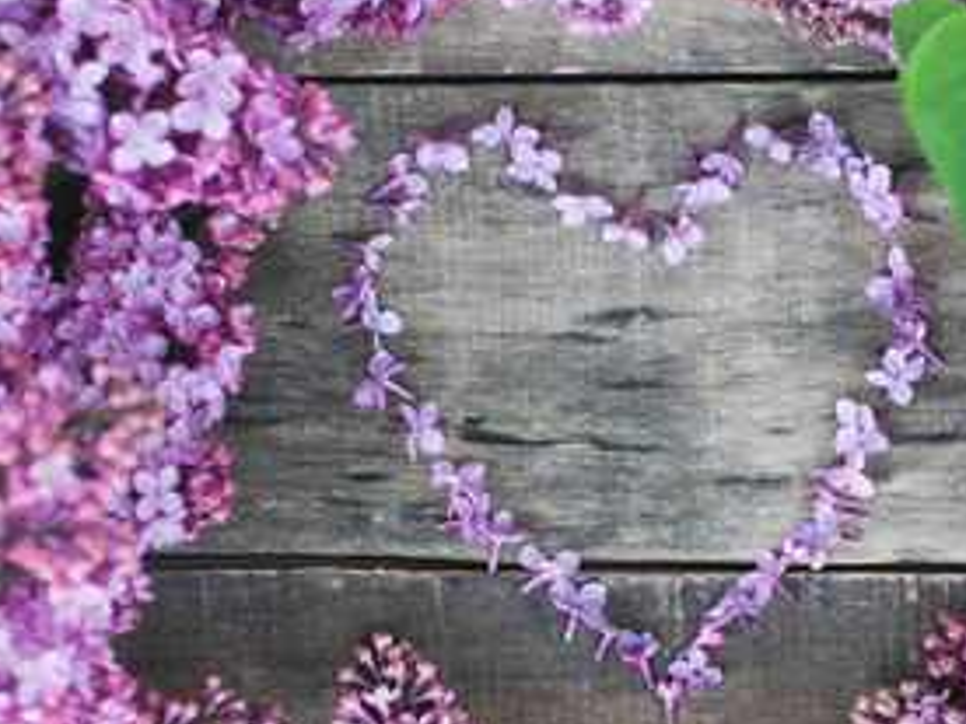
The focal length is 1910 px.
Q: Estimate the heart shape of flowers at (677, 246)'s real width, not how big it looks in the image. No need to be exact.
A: 16 cm
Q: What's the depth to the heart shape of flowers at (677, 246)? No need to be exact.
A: 54 cm
